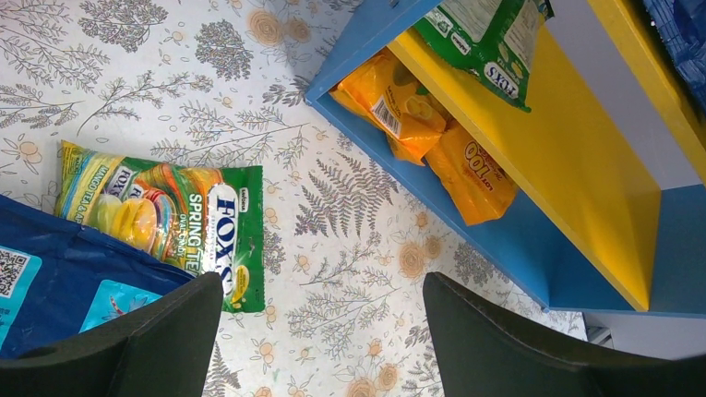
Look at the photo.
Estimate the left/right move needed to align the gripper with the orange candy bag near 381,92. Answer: right by 53 mm
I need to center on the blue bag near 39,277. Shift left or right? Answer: left
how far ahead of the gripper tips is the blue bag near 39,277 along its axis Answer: approximately 56 mm
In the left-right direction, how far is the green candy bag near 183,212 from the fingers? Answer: left by 119 mm
